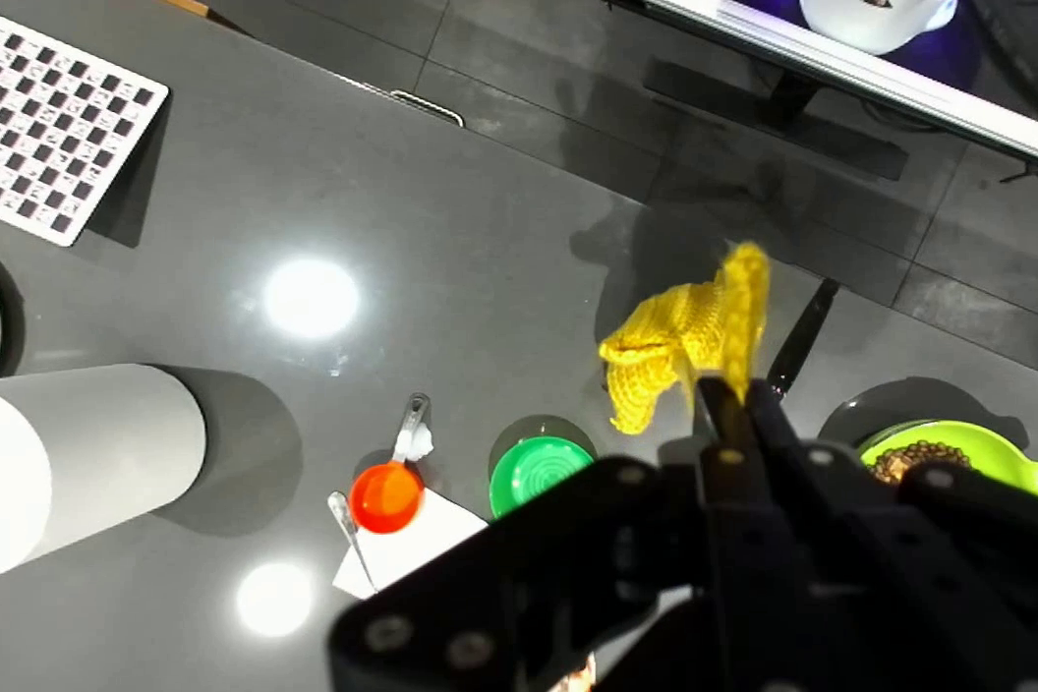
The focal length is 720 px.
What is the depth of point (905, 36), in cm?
77.5
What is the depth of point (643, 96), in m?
1.680
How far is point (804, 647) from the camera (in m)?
0.075
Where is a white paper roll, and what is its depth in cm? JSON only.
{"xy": [107, 462], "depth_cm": 65.8}
